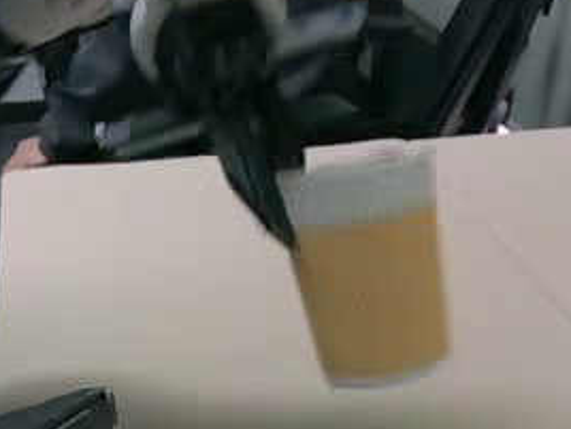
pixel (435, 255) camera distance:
35 cm
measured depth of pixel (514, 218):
72 cm
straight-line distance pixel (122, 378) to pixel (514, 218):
37 cm
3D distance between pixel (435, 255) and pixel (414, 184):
3 cm
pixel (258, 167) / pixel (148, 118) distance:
5 cm
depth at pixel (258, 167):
34 cm
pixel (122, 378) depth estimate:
51 cm
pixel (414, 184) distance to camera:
34 cm
